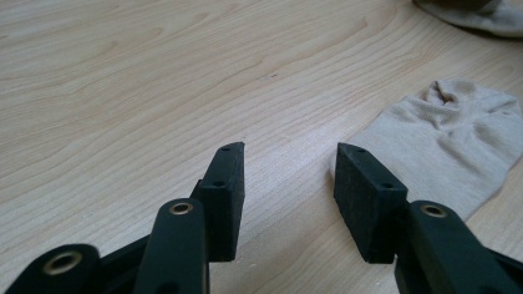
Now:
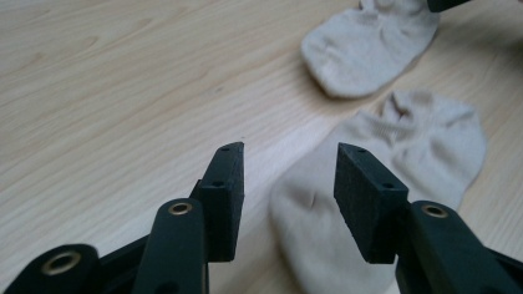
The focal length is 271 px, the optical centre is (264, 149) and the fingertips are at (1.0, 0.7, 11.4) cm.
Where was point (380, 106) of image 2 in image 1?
[424, 93]
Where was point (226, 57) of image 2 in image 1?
[278, 48]
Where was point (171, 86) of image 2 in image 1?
[230, 71]
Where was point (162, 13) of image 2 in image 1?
[217, 8]
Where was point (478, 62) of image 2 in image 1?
[518, 58]
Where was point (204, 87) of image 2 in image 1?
[261, 73]
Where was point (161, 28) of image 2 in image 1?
[217, 21]
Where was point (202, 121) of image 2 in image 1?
[261, 102]
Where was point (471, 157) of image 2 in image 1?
[514, 139]
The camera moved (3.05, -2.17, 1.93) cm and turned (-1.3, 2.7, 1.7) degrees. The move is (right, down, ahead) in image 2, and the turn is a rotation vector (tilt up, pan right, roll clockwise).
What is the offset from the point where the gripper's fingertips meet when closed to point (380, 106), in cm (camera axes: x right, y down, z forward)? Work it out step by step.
Match in image 1: (424, 93)
Lens distortion: small
With the camera's turn undone = (424, 93) rotated by (1.3, -2.7, -1.7) degrees = (406, 84)
Disparity in x = 406 - 380 = 26 px
Pixels from centre = 406 - 264 = 142 px
Depth = (focal length * move right - pixels from centre * move ahead) / disparity = (271 * 3.05 - 142 * 1.93) / 26 = (826.55 - 274.06) / 26 = 552.49 / 26 = 21.2 cm
Right of the camera = (x - centre x) * depth / focal length = (380 - 264) * 21.2 / 271 = 9.1 cm
Down from the camera = (y - centre y) * depth / focal length = (106 - 149) * 21.2 / 271 = -3.4 cm
From the fingertips = (right, down, depth) - fingertips = (9.1, -3.4, 21.2) - (1.0, 0.7, 11.4) = (8.1, -4.1, 9.8) cm
Between the fingers? no
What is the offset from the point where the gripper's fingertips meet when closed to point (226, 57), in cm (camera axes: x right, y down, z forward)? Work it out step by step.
Match in image 1: (278, 48)
Lens distortion: small
With the camera's turn undone = (278, 48) rotated by (1.3, -2.7, -1.7) degrees = (262, 41)
Disparity in x = 262 - 226 = 36 px
Pixels from centre = 262 - 264 = -2 px
Depth = (focal length * move right - pixels from centre * move ahead) / disparity = (271 * 3.05 - (-2) * 1.93) / 36 = (826.55 - (-3.86)) / 36 = 830.41 / 36 = 23.1 cm
Right of the camera = (x - centre x) * depth / focal length = (226 - 264) * 23.1 / 271 = -3.2 cm
Down from the camera = (y - centre y) * depth / focal length = (57 - 149) * 23.1 / 271 = -7.8 cm
From the fingertips = (right, down, depth) - fingertips = (-3.2, -7.8, 23.1) - (1.0, 0.7, 11.4) = (-4.2, -8.5, 11.7) cm
Between the fingers? no
